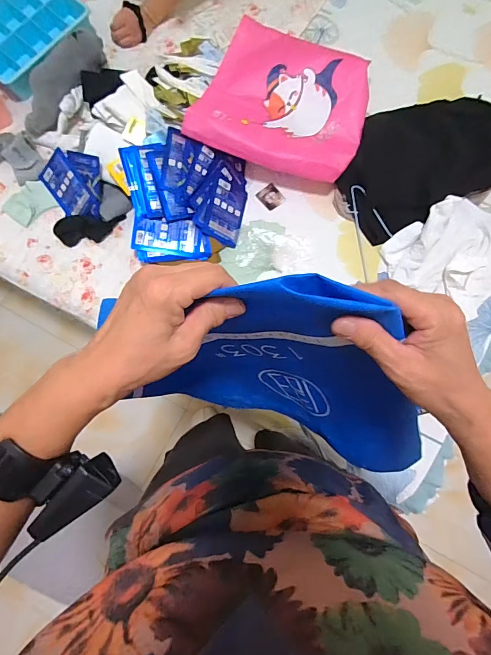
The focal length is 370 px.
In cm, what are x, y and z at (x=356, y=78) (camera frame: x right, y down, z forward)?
(29.8, -66.7, 98.6)

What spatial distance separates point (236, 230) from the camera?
0.981m

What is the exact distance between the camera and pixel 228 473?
16.91 inches

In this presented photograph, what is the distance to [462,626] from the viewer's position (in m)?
0.214

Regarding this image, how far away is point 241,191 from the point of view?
0.998 m

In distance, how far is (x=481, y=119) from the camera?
1016mm

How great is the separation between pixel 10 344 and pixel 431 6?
1.823 meters

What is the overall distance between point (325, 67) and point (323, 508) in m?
1.096

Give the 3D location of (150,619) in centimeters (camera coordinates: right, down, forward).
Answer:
(-5.3, 16.2, 20.4)

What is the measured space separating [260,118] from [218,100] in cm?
12.0

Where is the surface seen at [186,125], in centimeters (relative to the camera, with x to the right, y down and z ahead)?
(-14.3, -48.5, 88.5)

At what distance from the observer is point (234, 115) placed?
967mm

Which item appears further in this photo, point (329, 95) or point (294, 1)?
point (294, 1)

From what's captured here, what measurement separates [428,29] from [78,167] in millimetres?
1100

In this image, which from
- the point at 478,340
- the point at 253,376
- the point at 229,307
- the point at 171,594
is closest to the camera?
the point at 171,594

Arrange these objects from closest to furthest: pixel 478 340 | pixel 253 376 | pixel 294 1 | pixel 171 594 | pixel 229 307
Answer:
1. pixel 171 594
2. pixel 229 307
3. pixel 253 376
4. pixel 478 340
5. pixel 294 1

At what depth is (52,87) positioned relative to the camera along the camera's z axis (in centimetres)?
93.2

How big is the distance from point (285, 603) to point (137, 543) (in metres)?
0.243

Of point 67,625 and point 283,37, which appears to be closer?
point 67,625

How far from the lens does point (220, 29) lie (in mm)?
1064

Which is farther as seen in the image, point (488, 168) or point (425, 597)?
point (488, 168)

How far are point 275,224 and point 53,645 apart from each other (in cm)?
92.2

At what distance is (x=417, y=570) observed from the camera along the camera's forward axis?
9.65 inches
